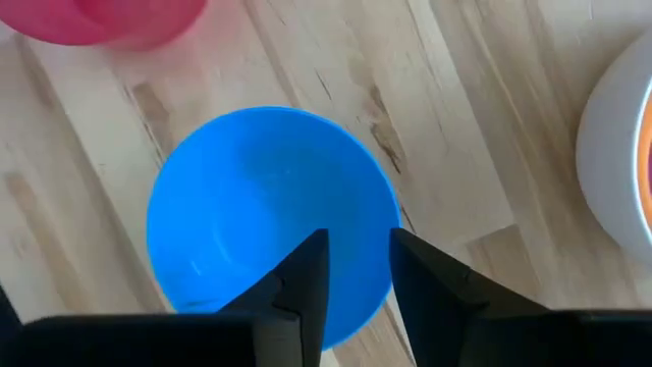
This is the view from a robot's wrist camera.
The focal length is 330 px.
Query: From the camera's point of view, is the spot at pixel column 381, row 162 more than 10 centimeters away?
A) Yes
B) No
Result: A)
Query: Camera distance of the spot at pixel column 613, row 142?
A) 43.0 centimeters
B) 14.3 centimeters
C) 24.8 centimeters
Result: B)
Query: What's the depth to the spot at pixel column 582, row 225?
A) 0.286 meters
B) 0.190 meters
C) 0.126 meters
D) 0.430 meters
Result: B)
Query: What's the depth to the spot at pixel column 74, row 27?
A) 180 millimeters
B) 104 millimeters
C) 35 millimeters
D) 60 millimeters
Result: A)
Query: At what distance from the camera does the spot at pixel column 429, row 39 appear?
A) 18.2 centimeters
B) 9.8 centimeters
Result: A)
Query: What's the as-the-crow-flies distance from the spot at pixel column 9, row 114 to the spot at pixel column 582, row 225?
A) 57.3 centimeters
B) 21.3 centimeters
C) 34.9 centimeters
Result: C)
